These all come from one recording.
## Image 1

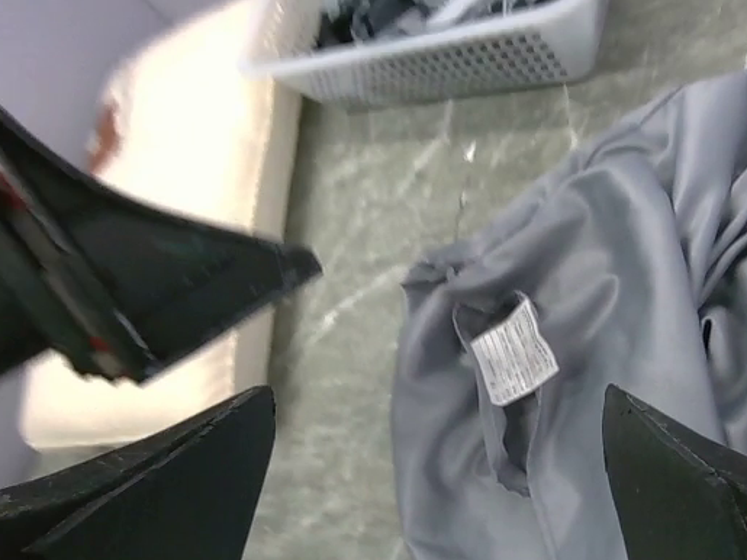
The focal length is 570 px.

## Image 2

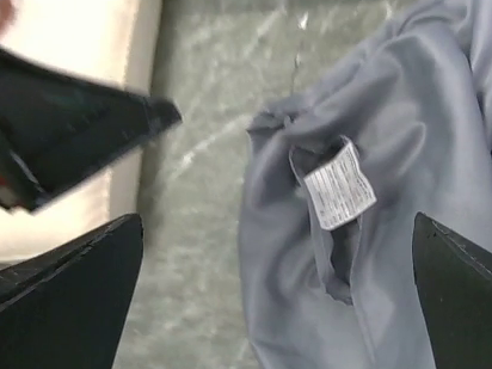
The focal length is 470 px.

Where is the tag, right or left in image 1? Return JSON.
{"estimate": "right"}
